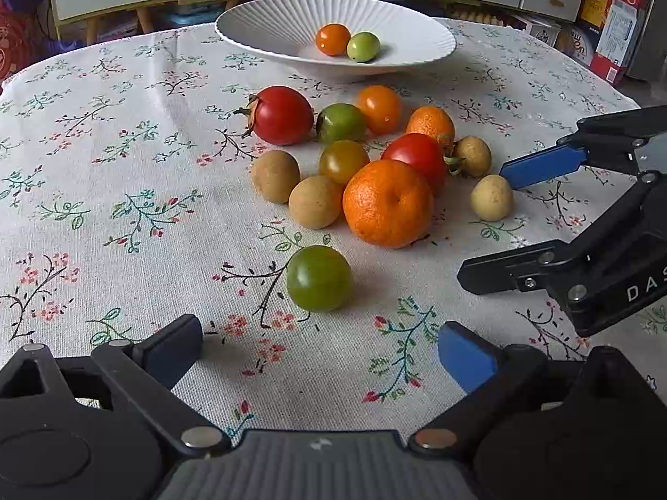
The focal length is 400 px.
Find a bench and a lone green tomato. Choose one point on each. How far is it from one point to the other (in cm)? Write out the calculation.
Bench: at (66, 197), depth: about 20.1 cm
Lone green tomato: at (319, 278), depth: about 15.3 cm
Gap in the image plane: about 15.5 cm
Depth gap = 20.1 - 15.3 = 4.8 cm
Straight-line distance = sqrt(gap in the image plane^2 + depth gap^2) = sqrt(15.5^2 + 4.8^2) = 16.2 cm
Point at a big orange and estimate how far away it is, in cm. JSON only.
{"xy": [388, 203], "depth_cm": 16.9}
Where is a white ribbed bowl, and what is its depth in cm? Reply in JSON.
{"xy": [279, 21], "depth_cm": 35.4}
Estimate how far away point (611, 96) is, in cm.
40.1
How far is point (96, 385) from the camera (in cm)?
8.2
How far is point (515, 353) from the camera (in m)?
0.091
